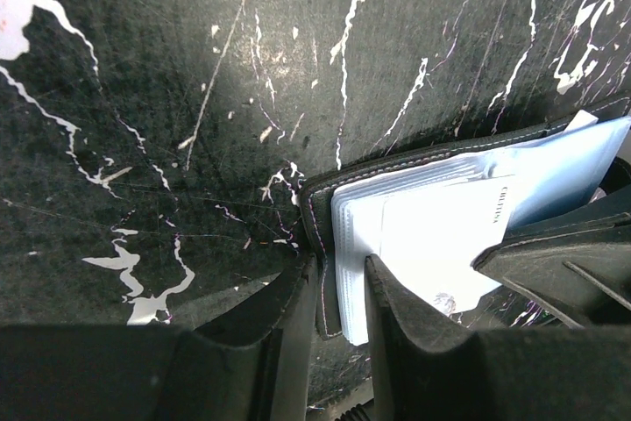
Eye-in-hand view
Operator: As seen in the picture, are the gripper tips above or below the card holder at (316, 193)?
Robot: below
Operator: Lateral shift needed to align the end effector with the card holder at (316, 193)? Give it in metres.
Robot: 0.007 metres to the left
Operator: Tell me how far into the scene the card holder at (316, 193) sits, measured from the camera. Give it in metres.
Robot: approximately 0.128 metres
